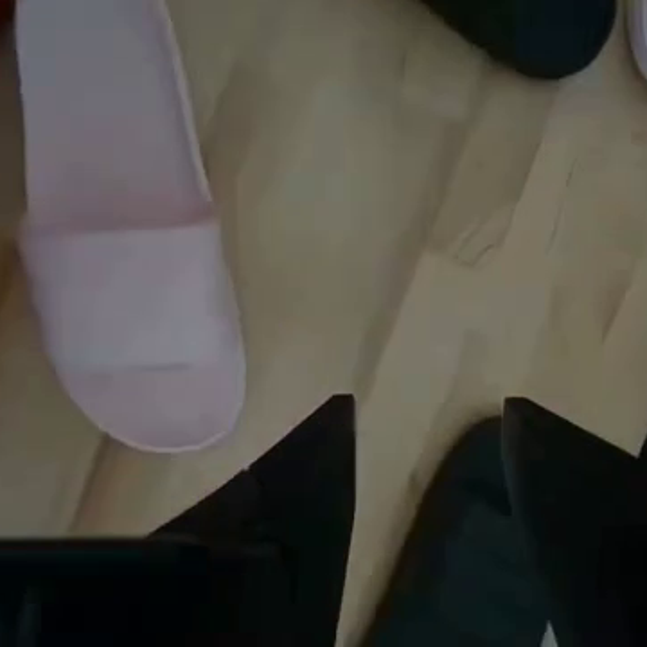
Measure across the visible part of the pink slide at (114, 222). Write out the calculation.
Physical size ≈ 9.0 cm
Endpoints: (20, 243), (212, 202)
Apparent size = √((212 - 20)² + (243 - 202)²) = 196 px
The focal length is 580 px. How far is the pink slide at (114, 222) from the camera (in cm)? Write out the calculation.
Depth = focal length · physical size / apparent size = 580 · 9.0 / 196 = 26.6 cm
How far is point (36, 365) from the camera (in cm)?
32.4
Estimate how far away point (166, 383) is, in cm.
29.7
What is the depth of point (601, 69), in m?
0.36
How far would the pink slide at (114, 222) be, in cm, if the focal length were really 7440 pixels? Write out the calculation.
Depth = focal length · physical size / apparent size = 7440 · 9.0 / 196 = 341.6 cm
